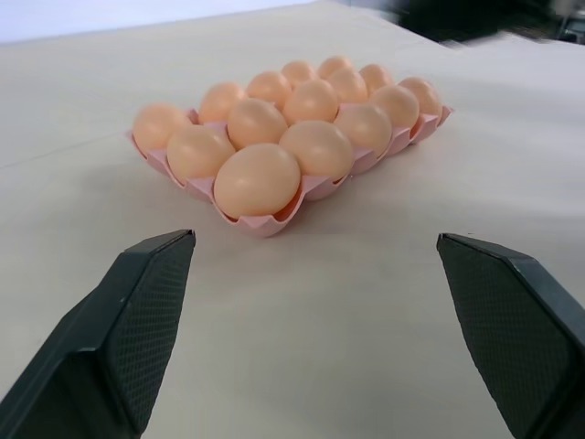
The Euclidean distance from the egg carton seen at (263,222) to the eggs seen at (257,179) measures 2.1 centimeters.
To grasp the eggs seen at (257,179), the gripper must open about 4.3 centimeters.
